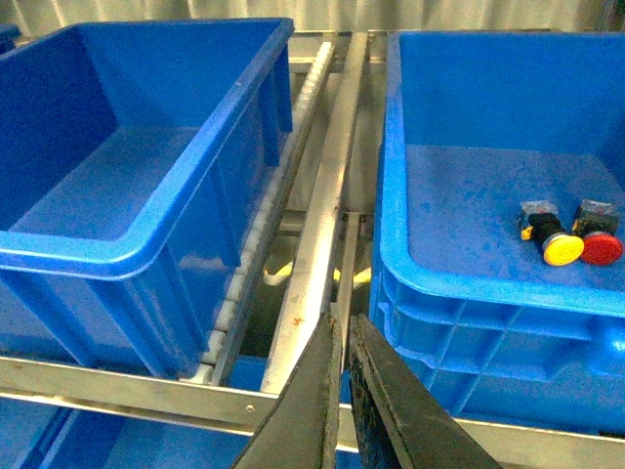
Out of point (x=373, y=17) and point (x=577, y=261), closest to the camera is point (x=577, y=261).
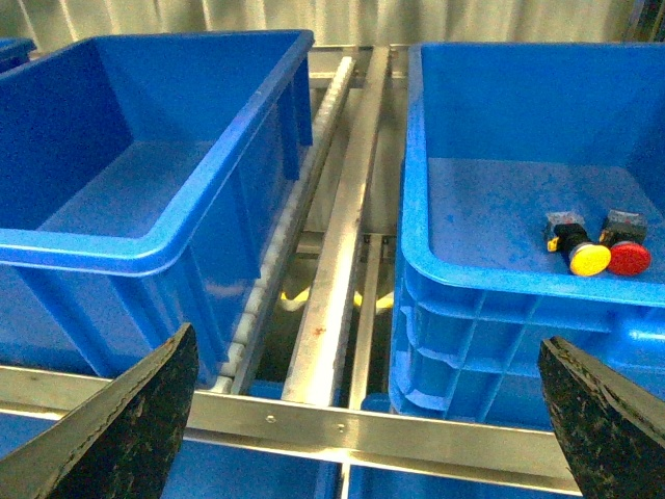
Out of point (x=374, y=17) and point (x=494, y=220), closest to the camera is point (x=494, y=220).
